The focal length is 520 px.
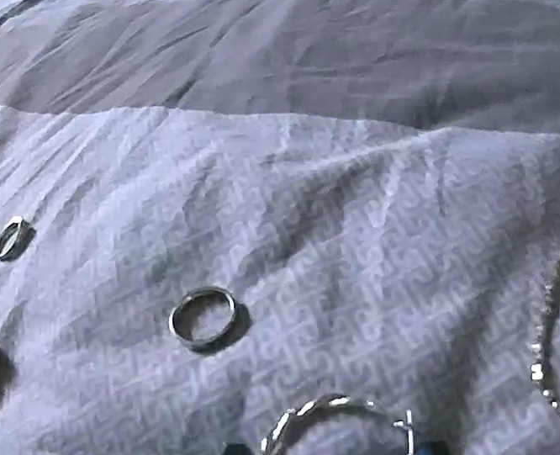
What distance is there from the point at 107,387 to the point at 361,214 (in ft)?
0.309

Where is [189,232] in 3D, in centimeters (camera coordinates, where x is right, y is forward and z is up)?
(-3.1, 17.5, -0.1)

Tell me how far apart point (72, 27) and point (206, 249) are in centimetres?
33.4

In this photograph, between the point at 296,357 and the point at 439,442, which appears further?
the point at 296,357

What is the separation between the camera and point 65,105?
28.7 centimetres

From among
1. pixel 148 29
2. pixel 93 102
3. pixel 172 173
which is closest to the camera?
pixel 172 173

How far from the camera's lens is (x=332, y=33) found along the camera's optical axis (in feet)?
0.875

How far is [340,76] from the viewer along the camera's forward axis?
0.753 feet

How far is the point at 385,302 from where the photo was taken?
0.138 metres

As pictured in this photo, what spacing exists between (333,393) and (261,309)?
35 mm

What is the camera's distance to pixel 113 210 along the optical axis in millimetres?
196

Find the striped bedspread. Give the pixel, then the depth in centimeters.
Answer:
[387,50], 24.2 centimeters

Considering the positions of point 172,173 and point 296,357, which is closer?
point 296,357

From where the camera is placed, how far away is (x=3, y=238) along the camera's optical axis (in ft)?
0.684

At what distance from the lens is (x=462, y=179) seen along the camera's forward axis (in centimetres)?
16.5

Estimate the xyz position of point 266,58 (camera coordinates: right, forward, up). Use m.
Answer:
(-0.009, 0.259, 0.088)

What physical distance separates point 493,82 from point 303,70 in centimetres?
8.7

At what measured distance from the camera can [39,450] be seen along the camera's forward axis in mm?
130
